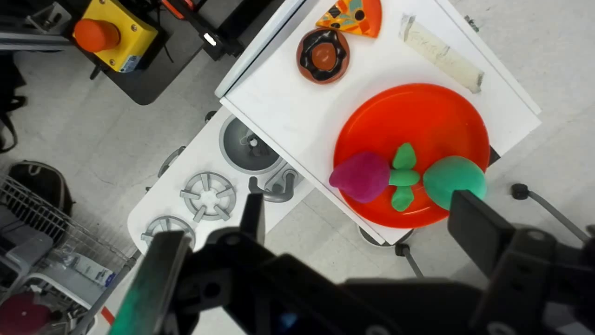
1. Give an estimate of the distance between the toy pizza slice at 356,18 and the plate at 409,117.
12.9 cm
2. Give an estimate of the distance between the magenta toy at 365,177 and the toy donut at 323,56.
14.2 cm
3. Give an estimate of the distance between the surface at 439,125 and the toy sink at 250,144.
53.2 cm
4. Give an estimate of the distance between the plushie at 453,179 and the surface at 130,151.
121.9 cm
